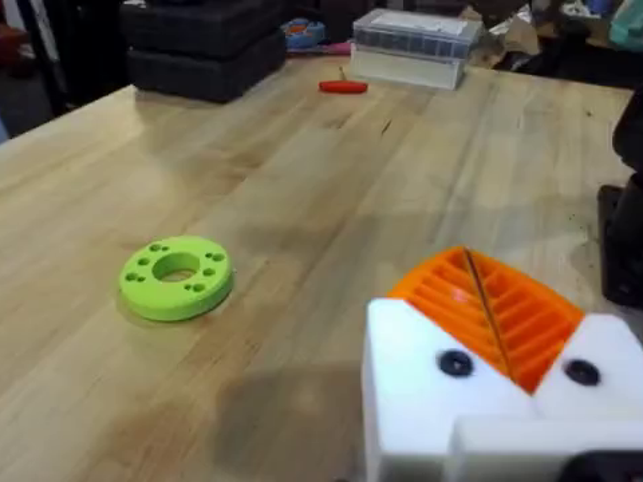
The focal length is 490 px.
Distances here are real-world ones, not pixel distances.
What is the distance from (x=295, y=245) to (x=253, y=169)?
156mm

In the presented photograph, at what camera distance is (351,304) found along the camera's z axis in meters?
0.40

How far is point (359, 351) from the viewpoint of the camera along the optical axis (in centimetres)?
36.3

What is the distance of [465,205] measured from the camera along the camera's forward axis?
20.69 inches

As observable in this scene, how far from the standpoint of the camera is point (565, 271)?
43.8 cm

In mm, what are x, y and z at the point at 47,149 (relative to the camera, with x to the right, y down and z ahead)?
(-334, -112, 616)

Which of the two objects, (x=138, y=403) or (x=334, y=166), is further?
(x=334, y=166)

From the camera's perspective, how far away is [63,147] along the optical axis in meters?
0.62

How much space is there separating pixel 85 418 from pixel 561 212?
1.568 feet

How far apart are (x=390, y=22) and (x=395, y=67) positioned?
7.4 cm

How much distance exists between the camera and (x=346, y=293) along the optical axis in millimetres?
412

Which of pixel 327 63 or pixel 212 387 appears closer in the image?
pixel 212 387

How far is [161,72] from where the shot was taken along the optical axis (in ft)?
2.42

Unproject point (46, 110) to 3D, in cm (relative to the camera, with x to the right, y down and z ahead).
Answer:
(-138.5, -65.8, 254.1)

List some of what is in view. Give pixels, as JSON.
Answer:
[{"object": "clear box", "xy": [410, 31]}]

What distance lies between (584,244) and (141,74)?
0.65 m

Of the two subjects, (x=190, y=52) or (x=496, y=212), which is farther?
(x=190, y=52)

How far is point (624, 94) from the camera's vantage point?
2.648ft
